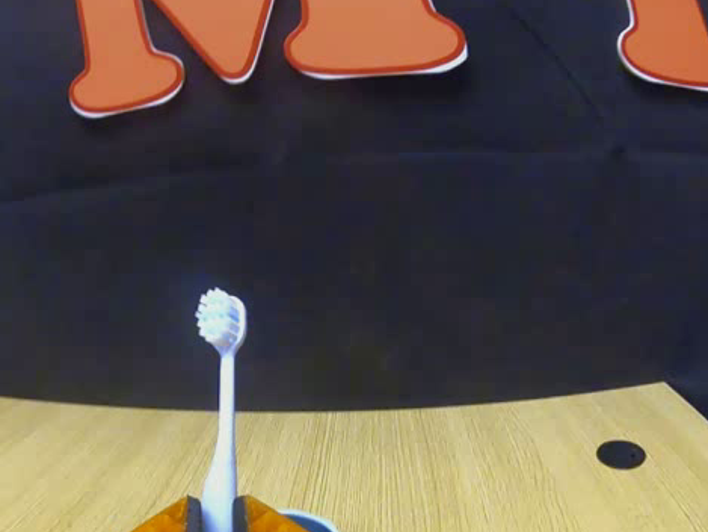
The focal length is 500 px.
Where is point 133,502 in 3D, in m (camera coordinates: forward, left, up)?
(0.379, 0.199, -0.262)

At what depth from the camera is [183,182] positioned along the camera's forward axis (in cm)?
44.1

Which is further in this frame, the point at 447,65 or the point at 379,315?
the point at 379,315

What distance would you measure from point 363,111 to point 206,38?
6.22 inches

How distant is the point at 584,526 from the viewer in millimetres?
332

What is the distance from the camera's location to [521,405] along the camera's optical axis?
1.808 feet

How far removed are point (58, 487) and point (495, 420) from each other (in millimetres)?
497

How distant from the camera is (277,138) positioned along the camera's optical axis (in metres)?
0.42

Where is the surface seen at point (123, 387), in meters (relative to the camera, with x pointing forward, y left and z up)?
(0.548, 0.290, -0.179)

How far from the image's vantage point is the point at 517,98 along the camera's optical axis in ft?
1.31

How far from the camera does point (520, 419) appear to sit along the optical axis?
52.4 centimetres

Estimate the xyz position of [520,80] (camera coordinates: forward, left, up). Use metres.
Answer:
(0.392, -0.161, 0.185)

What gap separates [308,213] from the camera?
1.494ft

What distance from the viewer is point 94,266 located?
478 millimetres

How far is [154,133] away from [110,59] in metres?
0.10

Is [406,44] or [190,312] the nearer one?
[406,44]

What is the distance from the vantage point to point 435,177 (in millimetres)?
437

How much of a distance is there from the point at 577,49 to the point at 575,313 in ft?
0.99

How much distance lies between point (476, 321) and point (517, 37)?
0.32 meters

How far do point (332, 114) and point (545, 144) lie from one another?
0.656ft
